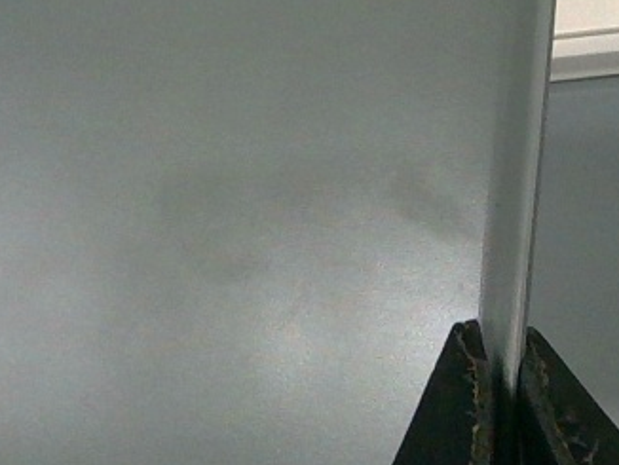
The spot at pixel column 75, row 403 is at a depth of 13.0 centimetres.
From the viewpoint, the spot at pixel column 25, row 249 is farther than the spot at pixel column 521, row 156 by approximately 4.0 centimetres.
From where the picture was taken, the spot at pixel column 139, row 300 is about 12.9 centimetres away.
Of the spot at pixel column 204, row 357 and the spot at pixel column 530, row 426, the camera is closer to the spot at pixel column 530, row 426.
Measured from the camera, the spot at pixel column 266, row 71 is 12.8 centimetres away.
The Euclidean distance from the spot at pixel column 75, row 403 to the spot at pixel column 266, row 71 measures 6.2 centimetres.
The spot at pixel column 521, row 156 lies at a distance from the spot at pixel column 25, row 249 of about 8.9 centimetres.
